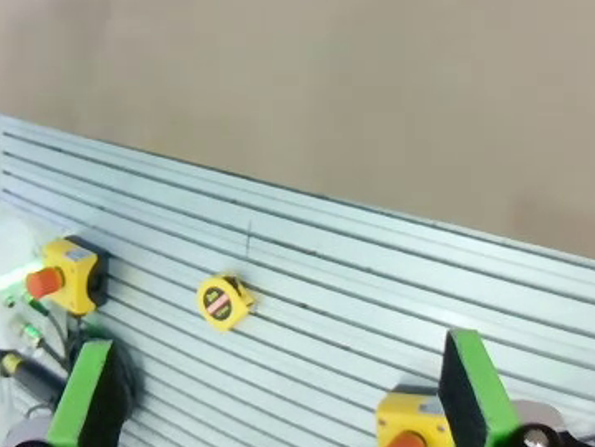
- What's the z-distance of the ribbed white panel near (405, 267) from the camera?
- 561 mm
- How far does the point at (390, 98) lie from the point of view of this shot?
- 389 mm
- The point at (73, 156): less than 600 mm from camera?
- No
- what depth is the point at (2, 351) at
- 947 mm
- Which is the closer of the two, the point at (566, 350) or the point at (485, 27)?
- The point at (485, 27)
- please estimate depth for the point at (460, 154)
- 376 mm
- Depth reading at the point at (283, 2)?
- 411 mm
